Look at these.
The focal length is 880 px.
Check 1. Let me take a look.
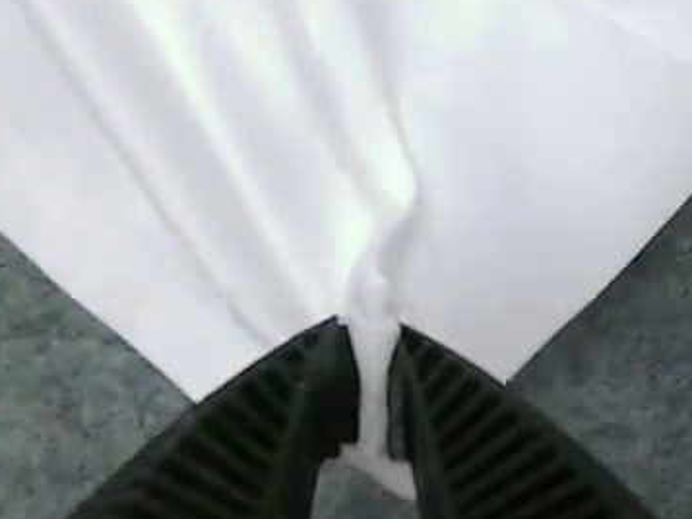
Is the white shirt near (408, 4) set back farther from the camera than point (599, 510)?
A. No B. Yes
B.
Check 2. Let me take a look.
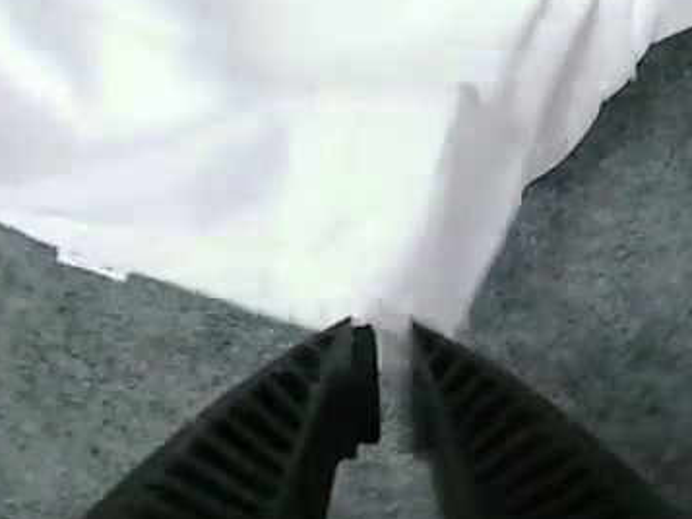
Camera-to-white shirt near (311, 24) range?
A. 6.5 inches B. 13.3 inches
A.
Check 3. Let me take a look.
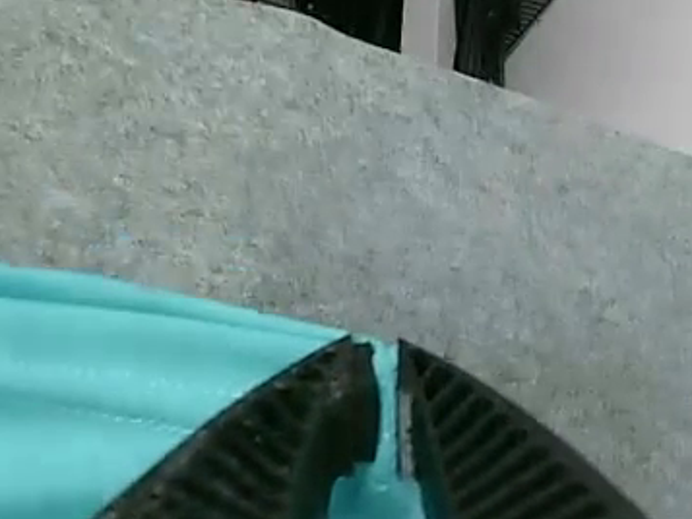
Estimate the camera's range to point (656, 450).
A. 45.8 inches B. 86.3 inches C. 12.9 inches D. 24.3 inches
C.
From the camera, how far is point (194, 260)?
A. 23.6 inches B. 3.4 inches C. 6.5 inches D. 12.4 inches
D.
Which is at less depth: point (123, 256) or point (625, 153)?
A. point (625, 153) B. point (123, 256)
B.
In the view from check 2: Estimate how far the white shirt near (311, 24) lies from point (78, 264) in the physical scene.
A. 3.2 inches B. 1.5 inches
A.
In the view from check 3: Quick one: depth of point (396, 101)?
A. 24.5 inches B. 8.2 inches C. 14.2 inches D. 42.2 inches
C.
